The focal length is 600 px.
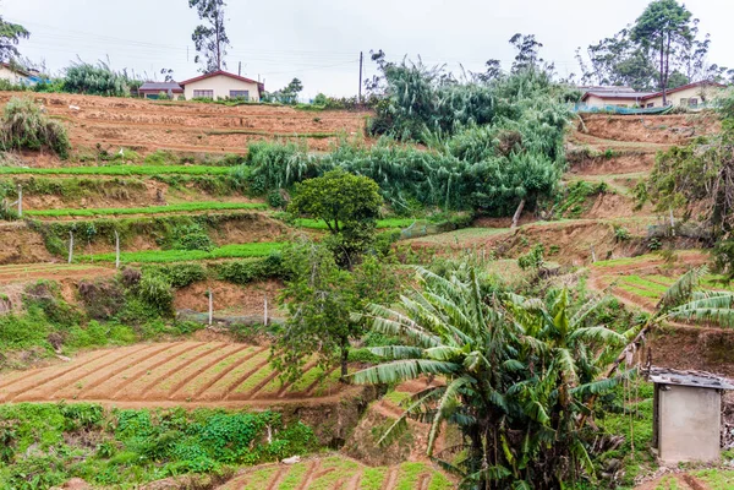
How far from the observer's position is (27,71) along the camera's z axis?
51.5 meters

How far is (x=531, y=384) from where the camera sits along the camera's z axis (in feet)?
34.3

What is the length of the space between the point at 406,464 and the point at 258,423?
4.52m

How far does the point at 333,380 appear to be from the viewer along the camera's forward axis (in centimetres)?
1847

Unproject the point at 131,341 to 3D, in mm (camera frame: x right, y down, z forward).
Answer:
(-8761, 3573, 22156)

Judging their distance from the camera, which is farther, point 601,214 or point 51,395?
point 601,214

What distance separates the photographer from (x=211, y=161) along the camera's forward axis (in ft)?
125

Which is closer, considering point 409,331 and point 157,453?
point 409,331

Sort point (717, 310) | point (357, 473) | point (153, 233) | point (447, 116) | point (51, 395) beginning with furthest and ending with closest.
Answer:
point (447, 116), point (153, 233), point (51, 395), point (357, 473), point (717, 310)

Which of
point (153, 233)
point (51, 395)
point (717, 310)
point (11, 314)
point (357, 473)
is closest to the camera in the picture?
point (717, 310)

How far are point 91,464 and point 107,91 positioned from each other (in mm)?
37384

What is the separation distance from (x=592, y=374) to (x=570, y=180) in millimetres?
26934

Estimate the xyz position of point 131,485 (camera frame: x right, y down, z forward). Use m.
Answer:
(-5.33, 5.44, 13.47)

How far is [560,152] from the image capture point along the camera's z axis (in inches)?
1473

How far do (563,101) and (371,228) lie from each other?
21891mm

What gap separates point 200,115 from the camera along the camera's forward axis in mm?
43281

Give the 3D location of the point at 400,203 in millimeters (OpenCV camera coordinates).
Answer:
(2078, -2531, 36781)

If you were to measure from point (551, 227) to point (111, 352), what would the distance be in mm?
20802

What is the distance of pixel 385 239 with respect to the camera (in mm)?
28844

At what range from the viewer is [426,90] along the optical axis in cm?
4409

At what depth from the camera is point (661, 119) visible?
41438 mm

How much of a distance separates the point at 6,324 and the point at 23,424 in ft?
19.8

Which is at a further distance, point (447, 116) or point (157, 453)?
point (447, 116)
